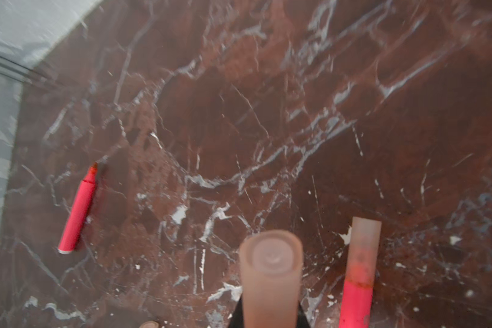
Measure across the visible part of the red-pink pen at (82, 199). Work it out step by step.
True span ≈ 12.2 cm
Endpoints: (64, 253), (95, 162)
Span in pixels = √((95 - 64)² + (253 - 162)²) = 96 px
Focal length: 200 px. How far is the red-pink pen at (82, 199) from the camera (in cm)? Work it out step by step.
Distance from the camera = focal length · true span / span in pixels = 200 · 12.2 / 96 = 25.4 cm
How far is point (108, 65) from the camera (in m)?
0.314
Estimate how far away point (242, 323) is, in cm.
7.4
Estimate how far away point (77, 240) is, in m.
0.285
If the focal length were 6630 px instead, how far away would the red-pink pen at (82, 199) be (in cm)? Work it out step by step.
Distance from the camera = focal length · true span / span in pixels = 6630 · 12.2 / 96 = 842.6 cm
